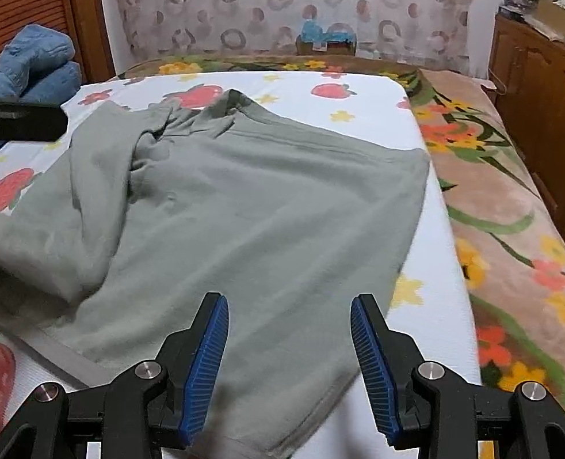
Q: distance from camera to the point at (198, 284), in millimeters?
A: ~159 millimeters
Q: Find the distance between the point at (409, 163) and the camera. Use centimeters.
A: ~23 centimeters
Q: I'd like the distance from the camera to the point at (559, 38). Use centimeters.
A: ~110 centimeters
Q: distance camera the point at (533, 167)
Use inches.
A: ~54 inches
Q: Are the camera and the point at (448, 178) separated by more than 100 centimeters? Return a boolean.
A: false
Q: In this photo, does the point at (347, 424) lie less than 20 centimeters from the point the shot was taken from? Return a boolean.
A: true
